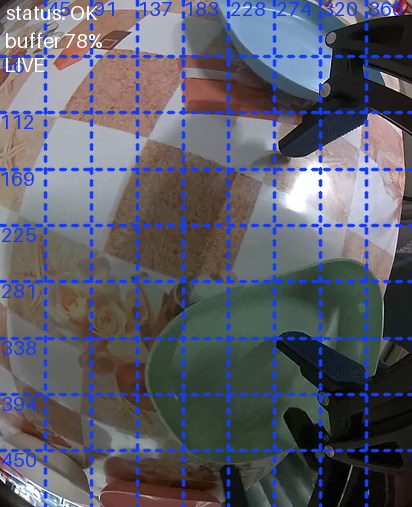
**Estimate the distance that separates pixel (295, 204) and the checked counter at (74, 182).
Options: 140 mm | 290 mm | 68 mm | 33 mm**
140 mm

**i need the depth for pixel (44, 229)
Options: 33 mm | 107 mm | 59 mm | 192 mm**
107 mm

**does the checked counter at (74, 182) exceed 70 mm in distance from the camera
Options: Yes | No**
Yes

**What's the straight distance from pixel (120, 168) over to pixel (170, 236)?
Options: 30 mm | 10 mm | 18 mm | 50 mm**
50 mm

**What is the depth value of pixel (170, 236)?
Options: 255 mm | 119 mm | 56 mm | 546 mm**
119 mm

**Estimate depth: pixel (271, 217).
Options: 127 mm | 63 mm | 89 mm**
127 mm

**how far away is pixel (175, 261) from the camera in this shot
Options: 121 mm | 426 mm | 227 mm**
121 mm

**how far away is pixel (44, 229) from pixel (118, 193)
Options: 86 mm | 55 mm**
55 mm

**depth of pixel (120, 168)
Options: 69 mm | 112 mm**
112 mm

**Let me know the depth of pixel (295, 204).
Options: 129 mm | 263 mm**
129 mm

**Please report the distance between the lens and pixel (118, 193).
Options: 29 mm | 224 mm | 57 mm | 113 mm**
113 mm

